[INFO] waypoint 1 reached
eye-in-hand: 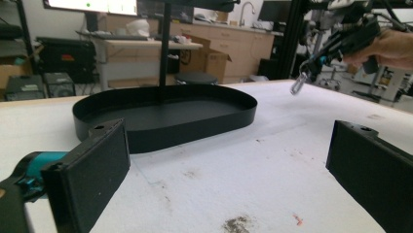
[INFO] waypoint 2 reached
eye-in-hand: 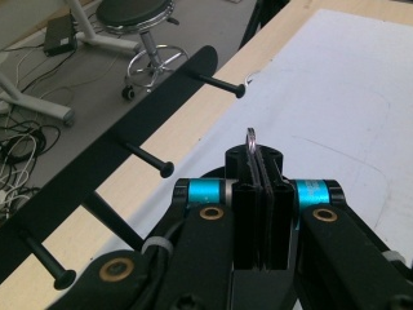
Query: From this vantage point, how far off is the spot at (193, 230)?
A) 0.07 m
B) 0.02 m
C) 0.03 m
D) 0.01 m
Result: A
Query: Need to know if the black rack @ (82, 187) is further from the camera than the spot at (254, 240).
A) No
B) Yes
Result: B
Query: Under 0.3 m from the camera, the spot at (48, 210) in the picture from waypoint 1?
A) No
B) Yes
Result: B
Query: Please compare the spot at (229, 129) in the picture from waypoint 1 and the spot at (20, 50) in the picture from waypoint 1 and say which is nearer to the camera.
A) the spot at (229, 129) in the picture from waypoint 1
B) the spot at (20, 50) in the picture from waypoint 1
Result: A
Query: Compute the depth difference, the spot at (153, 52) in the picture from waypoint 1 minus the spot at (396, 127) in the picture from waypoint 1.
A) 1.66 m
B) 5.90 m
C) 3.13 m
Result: A
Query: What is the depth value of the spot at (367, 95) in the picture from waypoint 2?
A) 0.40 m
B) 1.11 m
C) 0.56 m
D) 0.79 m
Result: A
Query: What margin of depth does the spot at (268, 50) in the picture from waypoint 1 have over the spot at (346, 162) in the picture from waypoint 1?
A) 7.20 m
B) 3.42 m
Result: B
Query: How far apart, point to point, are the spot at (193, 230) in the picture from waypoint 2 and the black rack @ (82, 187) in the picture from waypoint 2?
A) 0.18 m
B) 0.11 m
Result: B
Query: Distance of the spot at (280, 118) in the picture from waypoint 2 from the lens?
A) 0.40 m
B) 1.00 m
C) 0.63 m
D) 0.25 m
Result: A
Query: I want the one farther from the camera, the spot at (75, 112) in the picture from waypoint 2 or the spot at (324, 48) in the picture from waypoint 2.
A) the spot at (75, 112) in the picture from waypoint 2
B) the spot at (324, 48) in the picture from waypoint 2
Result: A
